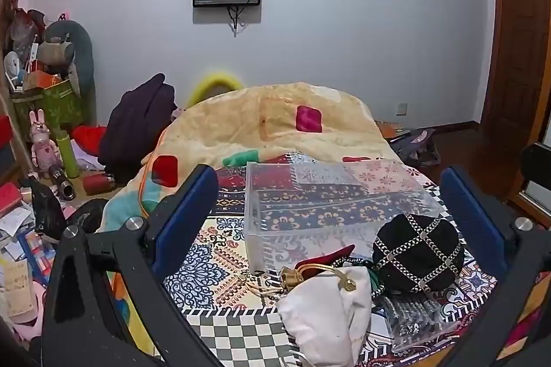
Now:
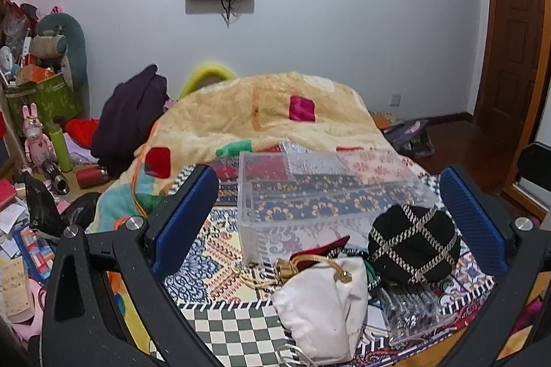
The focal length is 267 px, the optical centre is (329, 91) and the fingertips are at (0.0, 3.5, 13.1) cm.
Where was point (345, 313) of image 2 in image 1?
[348, 321]
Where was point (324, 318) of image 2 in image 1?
[328, 325]
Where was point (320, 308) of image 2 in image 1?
[324, 316]
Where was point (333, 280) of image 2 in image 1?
[337, 289]
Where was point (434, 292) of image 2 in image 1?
[437, 301]
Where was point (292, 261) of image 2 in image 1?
[298, 269]
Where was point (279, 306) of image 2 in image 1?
[284, 314]
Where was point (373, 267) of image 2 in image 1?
[377, 276]
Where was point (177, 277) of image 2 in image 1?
[183, 284]
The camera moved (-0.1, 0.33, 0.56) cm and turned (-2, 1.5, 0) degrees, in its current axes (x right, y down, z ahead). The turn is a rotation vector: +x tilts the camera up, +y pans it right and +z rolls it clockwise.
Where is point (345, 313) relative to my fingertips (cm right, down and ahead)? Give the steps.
Same point in image 1: (348, 321)
Lens distortion: too large to triangulate
Depth ≈ 17.8 cm
Right of the camera ≈ 1.4 cm
Down from the camera ≈ 20.2 cm
Offset = (right, down, depth) - fingertips = (1.4, 20.2, 17.8) - (0.0, 3.5, 13.1) = (1.4, 16.7, 4.7) cm
Would closing now pinch that exact spot? no
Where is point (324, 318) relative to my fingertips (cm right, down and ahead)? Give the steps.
Same point in image 1: (328, 325)
Lens distortion: too large to triangulate
Depth ≈ 16.7 cm
Right of the camera ≈ -0.4 cm
Down from the camera ≈ 19.6 cm
Offset = (right, down, depth) - fingertips = (-0.4, 19.6, 16.7) - (0.0, 3.5, 13.1) = (-0.4, 16.1, 3.6) cm
Would closing now pinch that exact spot? no
